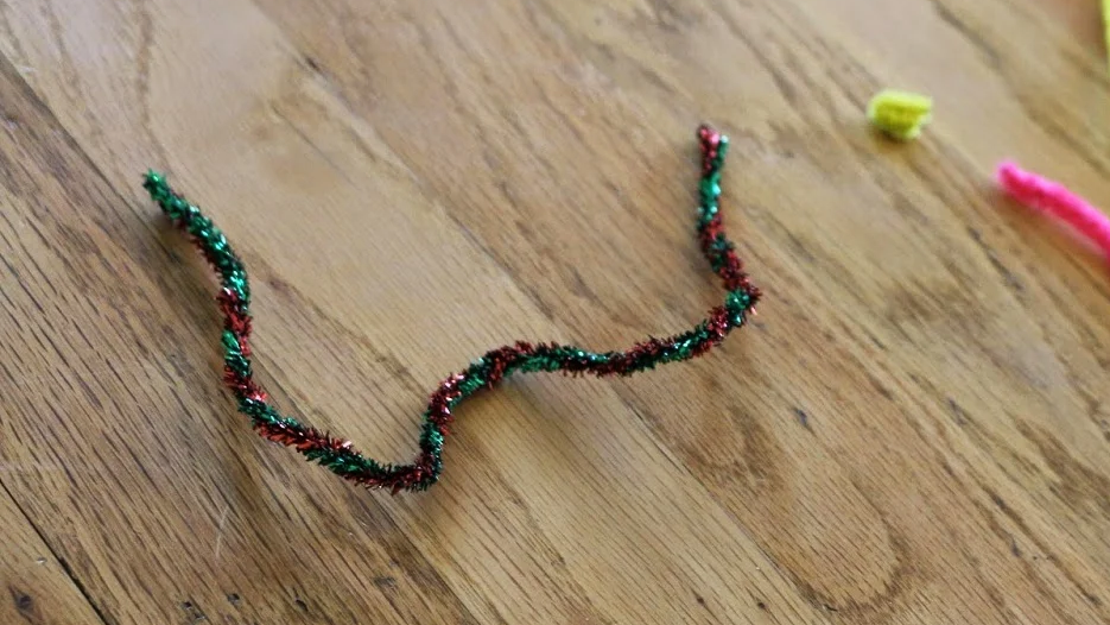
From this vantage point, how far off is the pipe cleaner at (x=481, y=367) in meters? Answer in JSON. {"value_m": 0.541}
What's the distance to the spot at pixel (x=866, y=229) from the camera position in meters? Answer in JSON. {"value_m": 0.582}
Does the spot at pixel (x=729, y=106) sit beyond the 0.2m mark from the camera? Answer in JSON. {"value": true}
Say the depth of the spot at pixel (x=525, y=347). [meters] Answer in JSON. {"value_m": 0.546}
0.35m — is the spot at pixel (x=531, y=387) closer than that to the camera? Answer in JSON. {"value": false}
